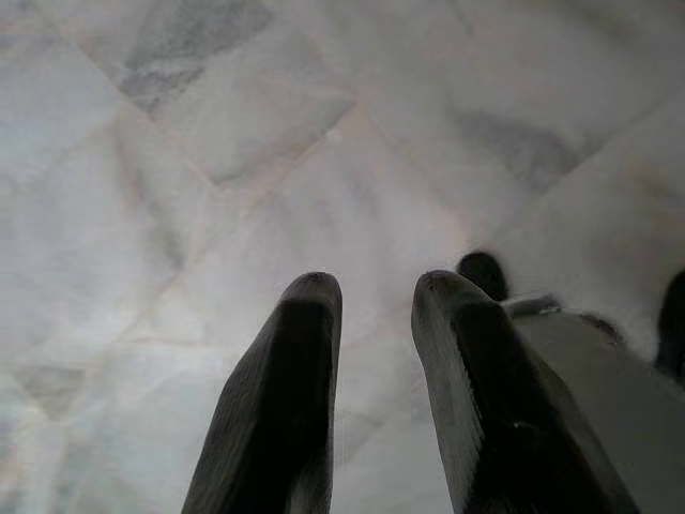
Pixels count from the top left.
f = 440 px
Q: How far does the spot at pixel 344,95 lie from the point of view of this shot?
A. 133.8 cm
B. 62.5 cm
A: B
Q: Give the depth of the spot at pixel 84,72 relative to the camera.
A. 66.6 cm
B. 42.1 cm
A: A
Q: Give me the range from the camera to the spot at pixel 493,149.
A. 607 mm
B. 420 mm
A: A
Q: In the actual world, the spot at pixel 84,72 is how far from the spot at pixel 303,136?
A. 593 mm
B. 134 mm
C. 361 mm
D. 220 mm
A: C
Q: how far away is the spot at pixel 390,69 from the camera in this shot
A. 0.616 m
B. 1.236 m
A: A
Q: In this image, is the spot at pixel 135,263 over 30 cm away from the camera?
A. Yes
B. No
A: A
